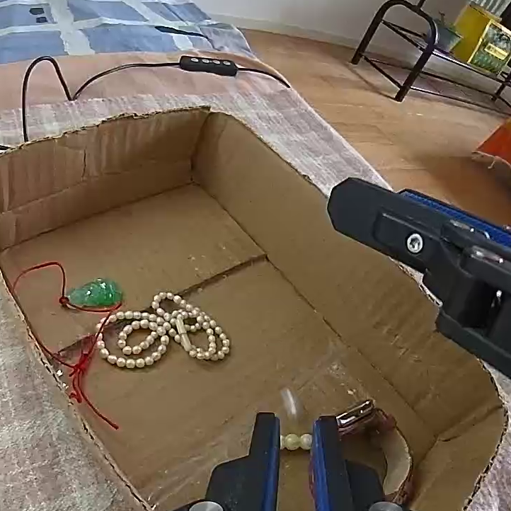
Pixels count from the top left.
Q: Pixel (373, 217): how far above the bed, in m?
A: 0.130 m
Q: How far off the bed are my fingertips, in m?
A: 0.081 m
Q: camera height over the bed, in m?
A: 0.198 m
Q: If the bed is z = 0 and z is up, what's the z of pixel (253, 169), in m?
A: 0.045 m
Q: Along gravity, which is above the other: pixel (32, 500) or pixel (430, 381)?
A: Pixel (430, 381)
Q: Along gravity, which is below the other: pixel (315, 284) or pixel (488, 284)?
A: Pixel (315, 284)
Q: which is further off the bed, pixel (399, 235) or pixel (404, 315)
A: Pixel (399, 235)
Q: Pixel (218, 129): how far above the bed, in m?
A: 0.052 m
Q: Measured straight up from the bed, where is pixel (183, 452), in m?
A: 0.000 m
